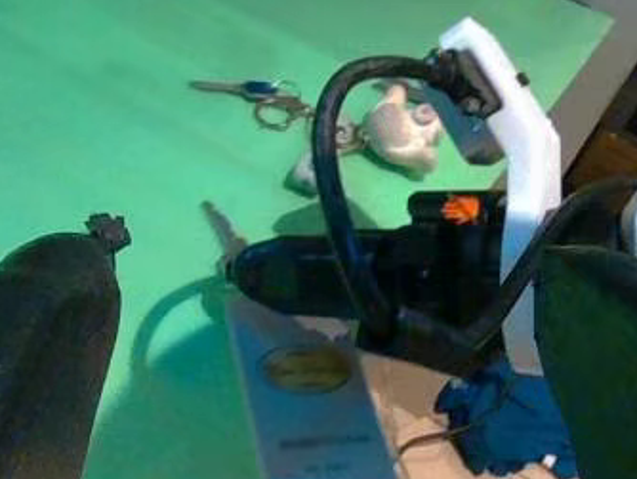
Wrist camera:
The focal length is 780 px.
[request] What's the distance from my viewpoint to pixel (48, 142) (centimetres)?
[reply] 35.1 cm.
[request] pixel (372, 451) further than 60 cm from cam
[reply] No.
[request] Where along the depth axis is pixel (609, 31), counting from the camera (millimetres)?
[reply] 656 mm.
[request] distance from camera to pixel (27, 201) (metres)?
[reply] 0.321 m.
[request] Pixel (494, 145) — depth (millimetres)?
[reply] 254 mm.
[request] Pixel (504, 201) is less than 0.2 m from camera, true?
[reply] No.
